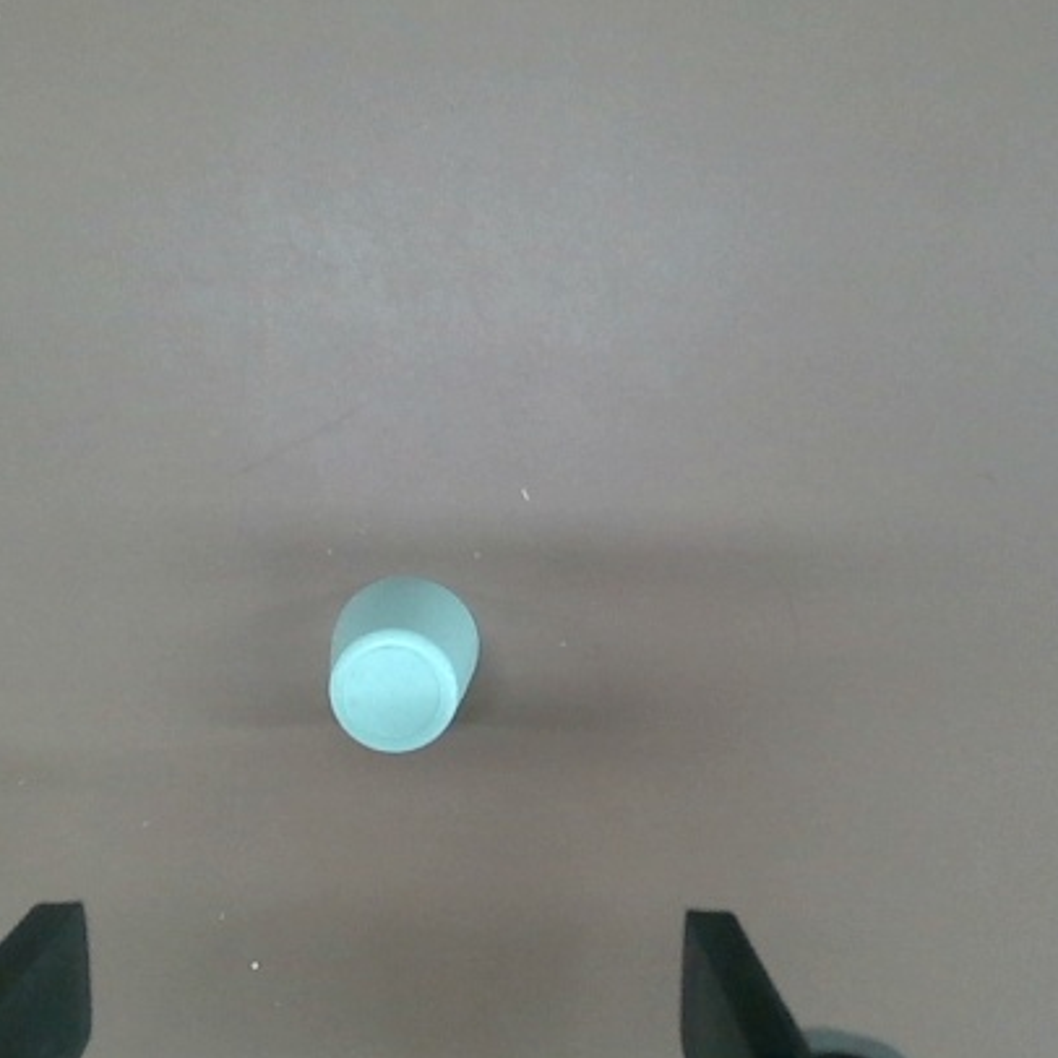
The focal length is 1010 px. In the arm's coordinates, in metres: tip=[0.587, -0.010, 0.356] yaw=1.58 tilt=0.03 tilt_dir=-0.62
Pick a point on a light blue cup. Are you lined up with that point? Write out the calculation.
Light blue cup: at (407, 639)
Spot straight below the gripper: (444, 590)
Error right in the picture ≈ -0.015 m
Error up in the picture ≈ -0.010 m
Picture right, in the arm's axes = (cos(yaw), sin(yaw)) = (cos(1.58), sin(1.58)) = (-0.009, 1.000)
Picture up, in the arm's axes = (-sin(yaw), cos(yaw)) = (-1.000, -0.009)
Move = error right × picture right + error up × picture up = -0.015 × (-0.009, 1.000) + (-0.010) × (-1.000, -0.009) = (0.010, -0.015) m
New position = tip + move = (0.587, -0.010) + (0.010, -0.015) = (0.597, -0.025) m
Distance to move = √(0.010² + (-0.015)²) = 0.018 m
Lined up (within 0.02 m)? 0.018 < 0.02, so yes
